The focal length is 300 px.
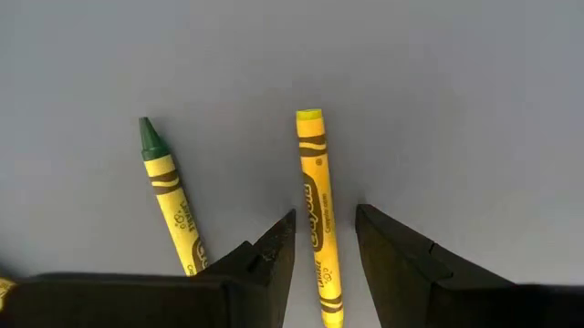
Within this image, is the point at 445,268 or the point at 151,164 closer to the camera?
the point at 445,268

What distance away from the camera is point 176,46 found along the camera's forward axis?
0.301 ft

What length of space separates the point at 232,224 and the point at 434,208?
0.075m

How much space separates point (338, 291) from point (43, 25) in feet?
0.437

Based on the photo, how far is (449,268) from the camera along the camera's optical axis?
6.0 cm

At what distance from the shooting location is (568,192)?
0.107 m

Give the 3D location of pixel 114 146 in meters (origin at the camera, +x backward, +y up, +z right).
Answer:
(-0.101, 0.007, -0.062)

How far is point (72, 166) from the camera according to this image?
0.337ft

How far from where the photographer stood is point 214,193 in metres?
0.106

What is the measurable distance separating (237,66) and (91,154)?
0.196 feet

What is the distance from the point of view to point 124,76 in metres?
0.094

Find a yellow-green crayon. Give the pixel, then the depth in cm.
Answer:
[314,178], 9.7 cm

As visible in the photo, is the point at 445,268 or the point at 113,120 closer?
the point at 445,268

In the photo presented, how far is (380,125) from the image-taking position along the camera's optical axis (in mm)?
99

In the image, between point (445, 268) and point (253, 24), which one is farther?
point (253, 24)

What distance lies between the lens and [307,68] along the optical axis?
0.094 meters

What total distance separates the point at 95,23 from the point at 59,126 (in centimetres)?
3.7

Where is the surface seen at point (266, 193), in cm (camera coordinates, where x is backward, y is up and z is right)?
(-10.6, -1.0, -1.0)
